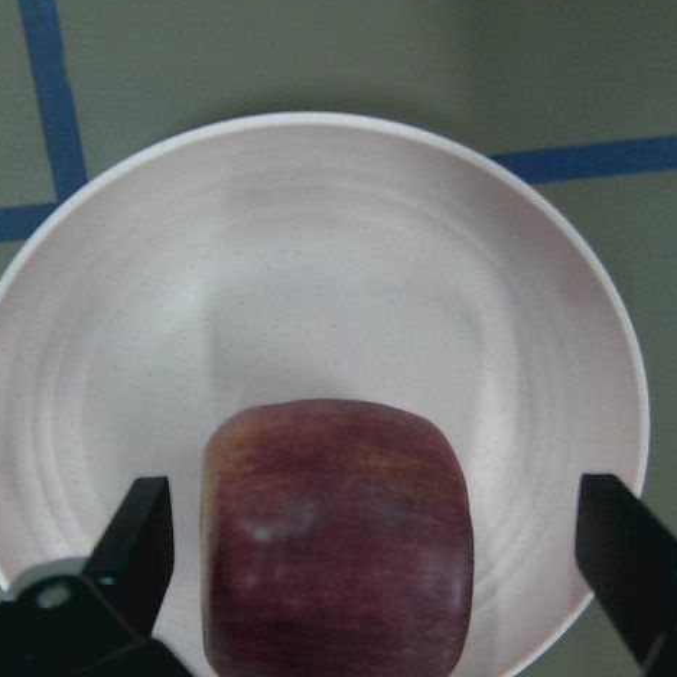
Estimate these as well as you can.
> Check whether the plate at (286,273) sits less than 0.04 metres away from the jaw tips.
no
> Is the apple at (338,539) less than 0.0077 metres from the gripper's fingertips?
no
